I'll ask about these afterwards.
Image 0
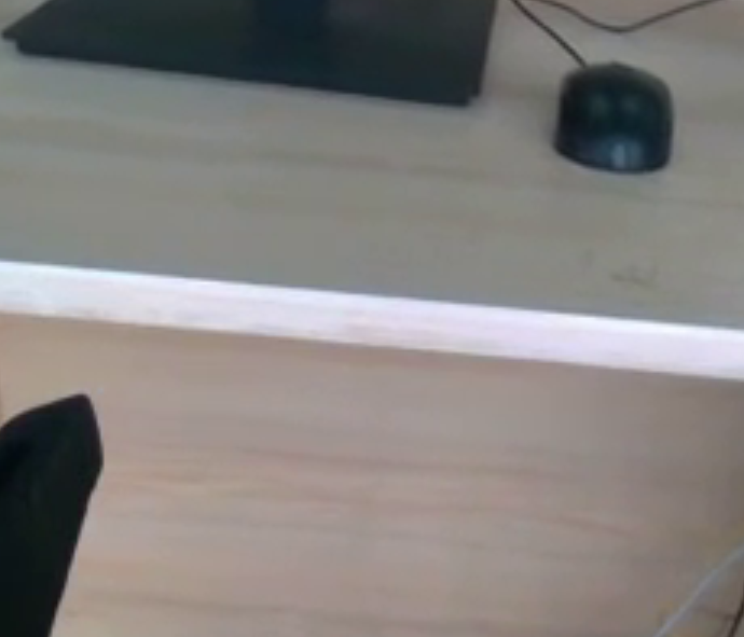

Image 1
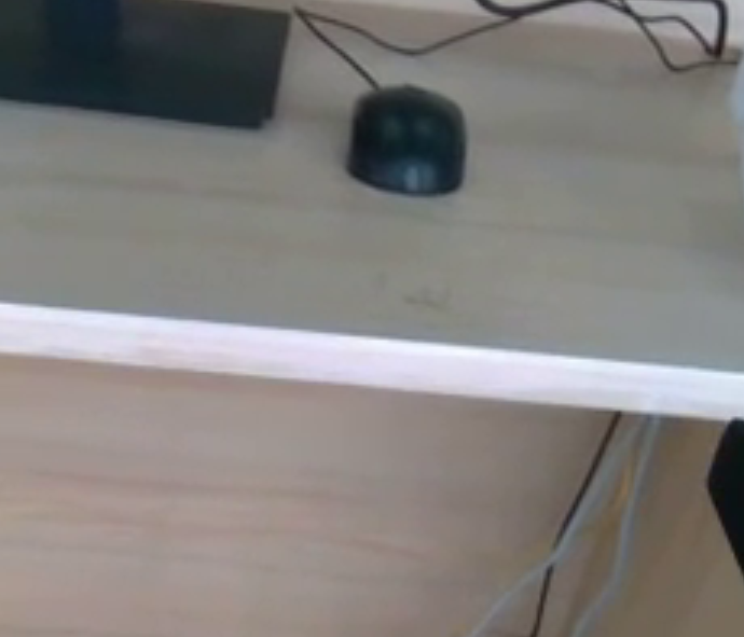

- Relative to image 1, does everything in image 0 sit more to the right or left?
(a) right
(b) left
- (a) right
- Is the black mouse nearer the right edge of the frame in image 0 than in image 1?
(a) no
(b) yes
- (b) yes
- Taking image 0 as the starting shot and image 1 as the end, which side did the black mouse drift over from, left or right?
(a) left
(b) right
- (b) right
